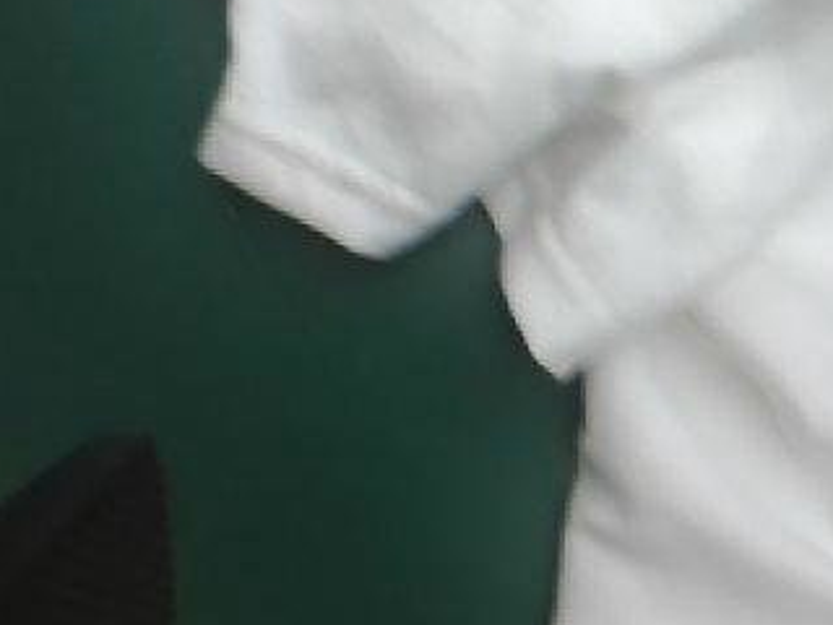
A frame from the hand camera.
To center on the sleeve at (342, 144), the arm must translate left.
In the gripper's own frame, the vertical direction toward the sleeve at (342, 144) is down.
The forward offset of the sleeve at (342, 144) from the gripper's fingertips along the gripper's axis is 18.1 cm.
